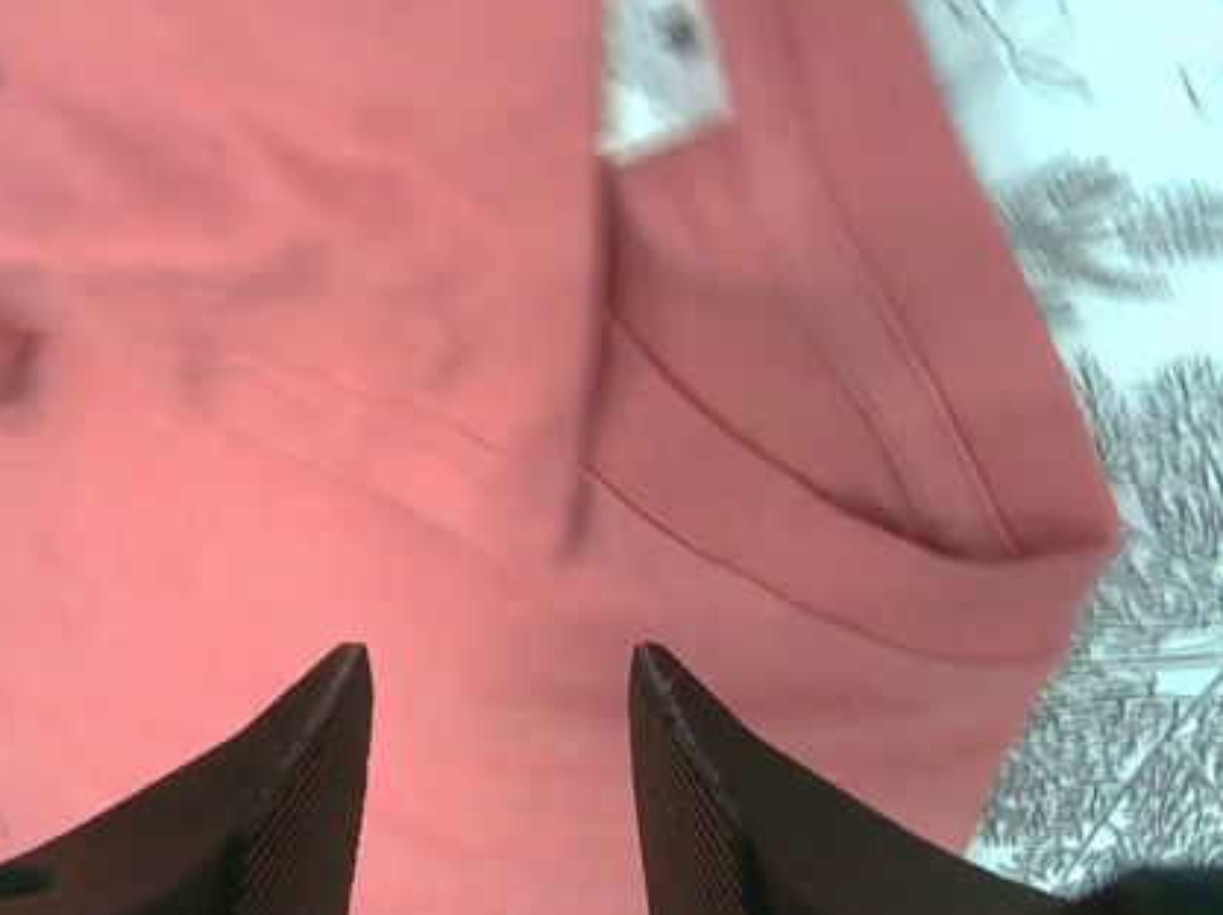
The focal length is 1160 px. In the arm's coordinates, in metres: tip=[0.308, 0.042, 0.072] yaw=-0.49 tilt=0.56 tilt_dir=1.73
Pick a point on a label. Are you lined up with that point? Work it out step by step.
Label: pixel (667, 95)
Spot straight below the gripper: (620, 502)
Gap right in the picture: about 0.005 m
Gap up in the picture: about 0.066 m
Picture right, in the arm's axes = (cos(yaw), sin(yaw)) = (cos(-0.49), sin(-0.49)) = (0.882, -0.471)
Picture up, in the arm's axes = (-sin(yaw), cos(yaw)) = (0.471, 0.882)
Move = gap right * picture right + gap up * picture up = 0.005 * (0.882, -0.471) + 0.066 * (0.471, 0.882) = (0.035, 0.056) m
Goal = tip + move = (0.308, 0.042) + (0.035, 0.056) = (0.343, 0.098) m
Distance to move = sqrt(0.035^2 + 0.056^2) = 0.066 m
Lined up (within 0.02 m)? 0.066 >= 0.02, so no
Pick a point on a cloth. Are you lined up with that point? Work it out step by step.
Cloth: pixel (171, 244)
Spot straight below the gripper: (620, 502)
Gap right in the picture: about -0.075 m
Gap up in the picture: about 0.041 m
Picture right, in the arm's axes = (cos(yaw), sin(yaw)) = (cos(-0.49), sin(-0.49)) = (0.882, -0.471)
Picture up, in the arm's axes = (-sin(yaw), cos(yaw)) = (0.471, 0.882)
Move = gap right * picture right + gap up * picture up = -0.075 * (0.882, -0.471) + 0.041 * (0.471, 0.882) = (-0.047, 0.071) m
Goal = tip + move = (0.308, 0.042) + (-0.047, 0.071) = (0.261, 0.113) m
Distance to move = sqrt((-0.047)^2 + 0.071^2) = 0.085 m
Lined up (within 0.02 m)? 0.085 >= 0.02, so no
